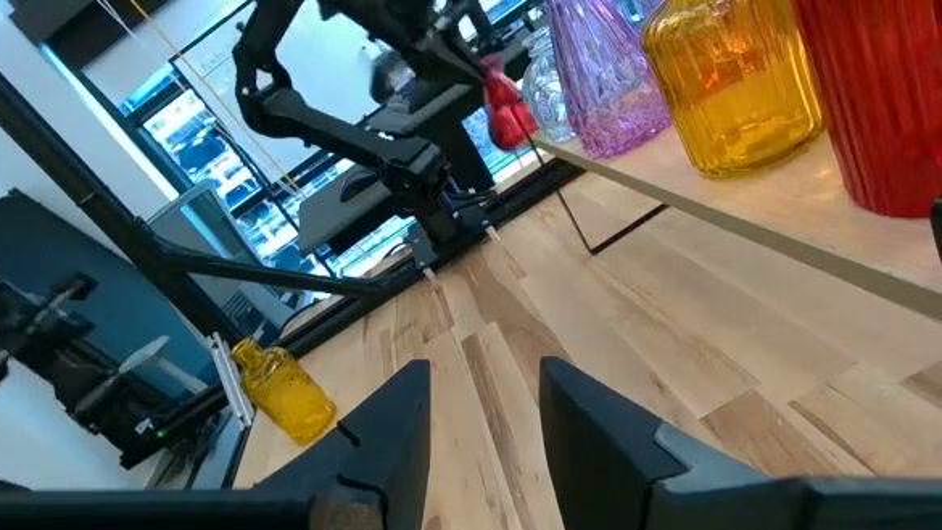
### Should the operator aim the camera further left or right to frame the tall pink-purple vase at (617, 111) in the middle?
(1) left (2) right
2

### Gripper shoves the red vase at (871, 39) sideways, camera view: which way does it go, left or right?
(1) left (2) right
2

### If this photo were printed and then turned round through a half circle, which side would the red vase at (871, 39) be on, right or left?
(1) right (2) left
2

